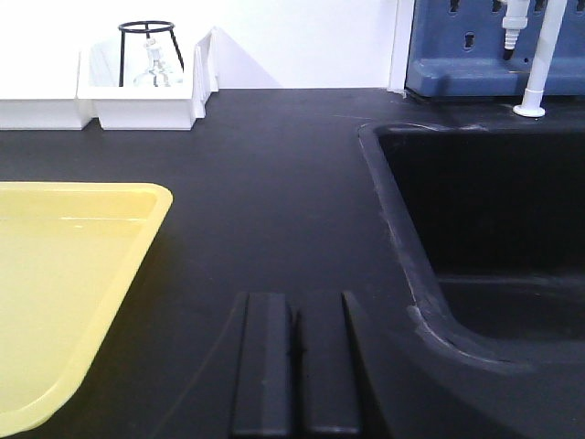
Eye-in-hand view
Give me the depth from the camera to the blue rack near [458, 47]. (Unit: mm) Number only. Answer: 768
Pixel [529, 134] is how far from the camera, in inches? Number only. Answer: 25.5
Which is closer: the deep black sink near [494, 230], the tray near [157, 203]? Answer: tray
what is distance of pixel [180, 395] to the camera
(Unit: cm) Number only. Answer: 27.0
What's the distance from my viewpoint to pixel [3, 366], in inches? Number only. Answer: 11.4
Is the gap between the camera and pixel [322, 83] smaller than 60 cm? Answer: No
